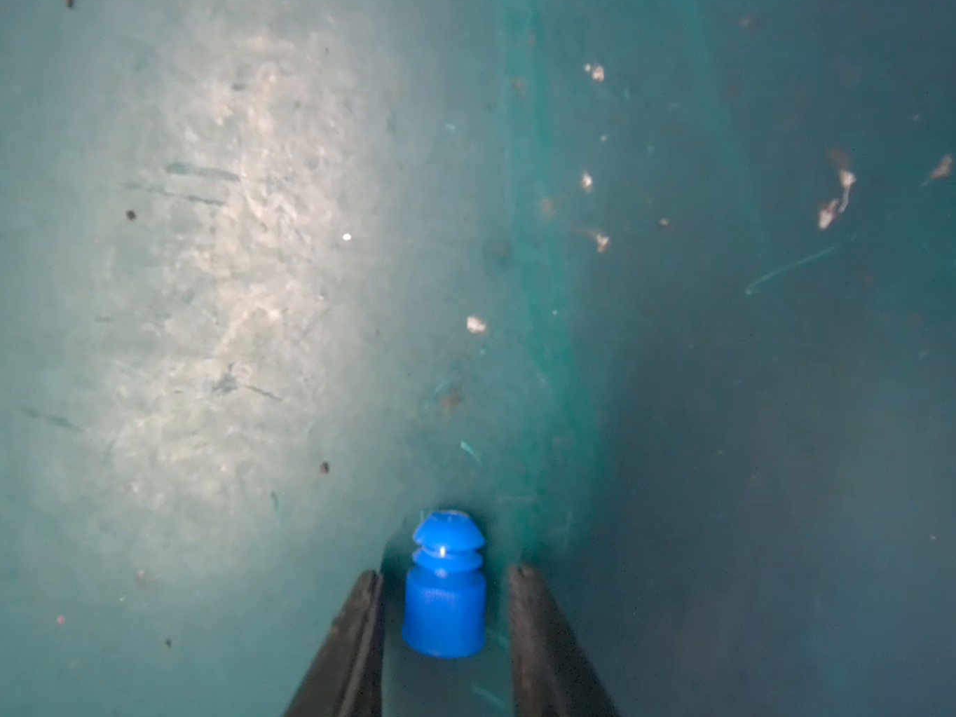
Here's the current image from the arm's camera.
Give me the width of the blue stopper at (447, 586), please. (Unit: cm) About 1.5 cm across.
